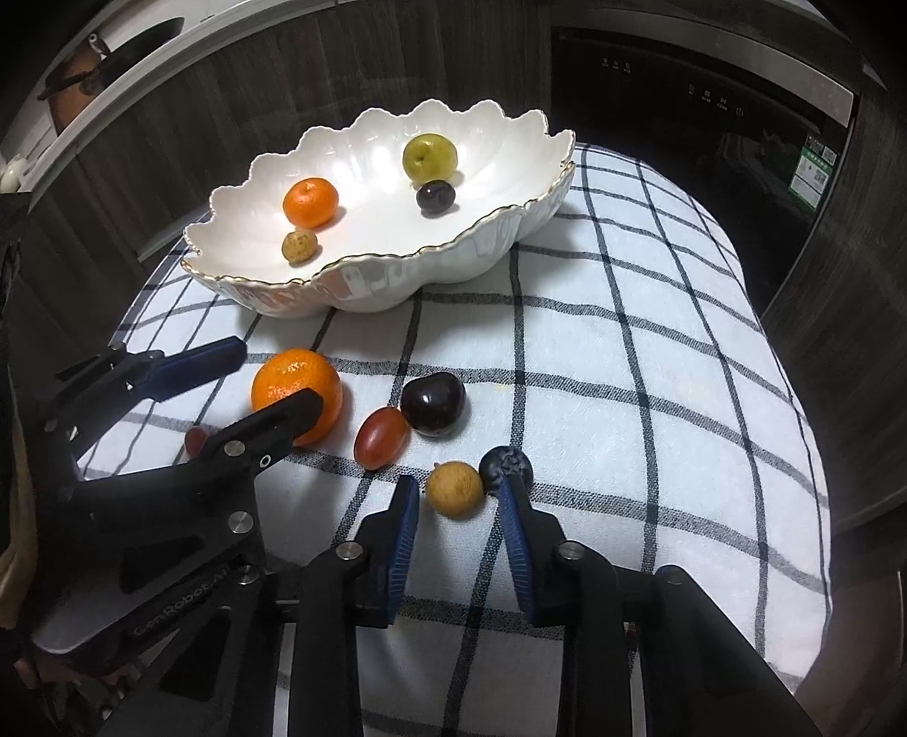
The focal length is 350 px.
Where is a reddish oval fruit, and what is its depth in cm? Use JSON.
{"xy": [382, 433], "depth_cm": 14.1}
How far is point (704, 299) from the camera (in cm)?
17.6
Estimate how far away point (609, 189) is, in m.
0.254
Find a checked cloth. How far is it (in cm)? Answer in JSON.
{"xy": [612, 349], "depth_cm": 16.5}
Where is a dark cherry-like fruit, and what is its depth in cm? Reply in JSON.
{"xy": [432, 402], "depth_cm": 14.0}
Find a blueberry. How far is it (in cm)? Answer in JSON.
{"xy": [502, 461], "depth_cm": 12.9}
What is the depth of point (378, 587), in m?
0.068
